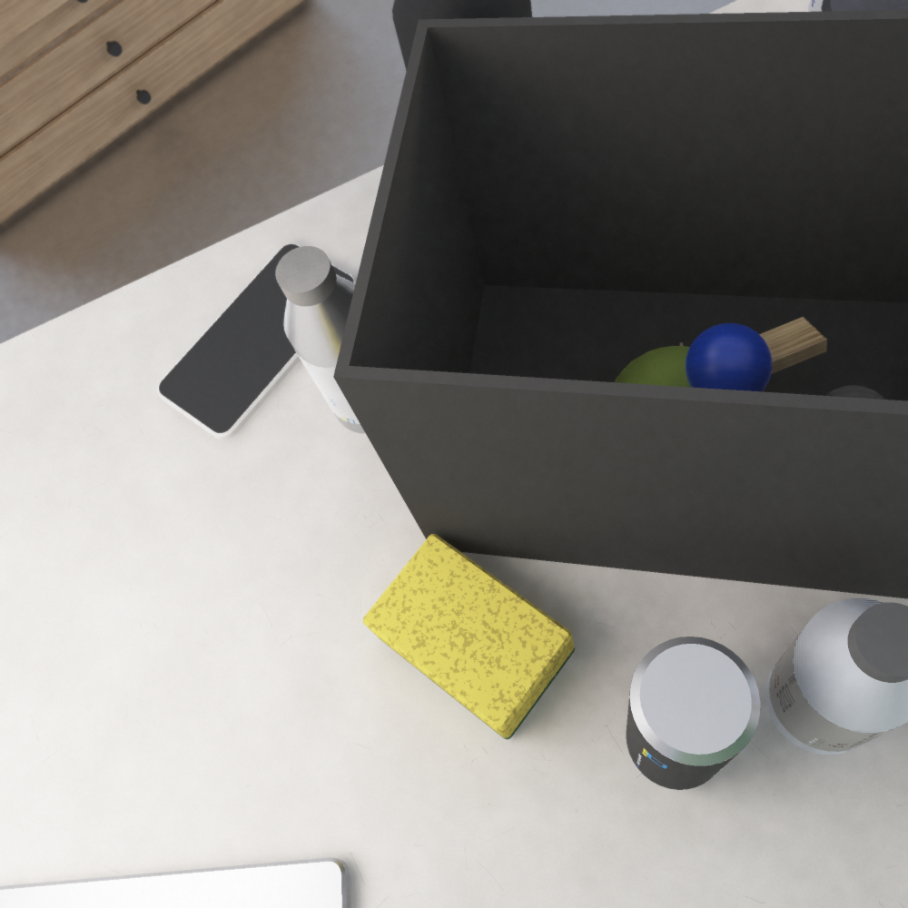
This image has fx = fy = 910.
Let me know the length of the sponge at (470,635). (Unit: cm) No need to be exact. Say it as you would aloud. Ten centimetres.
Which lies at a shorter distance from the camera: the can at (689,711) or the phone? The can.
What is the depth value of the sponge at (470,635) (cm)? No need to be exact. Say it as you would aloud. Fifty centimetres.
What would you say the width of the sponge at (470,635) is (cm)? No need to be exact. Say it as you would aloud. Seven centimetres.
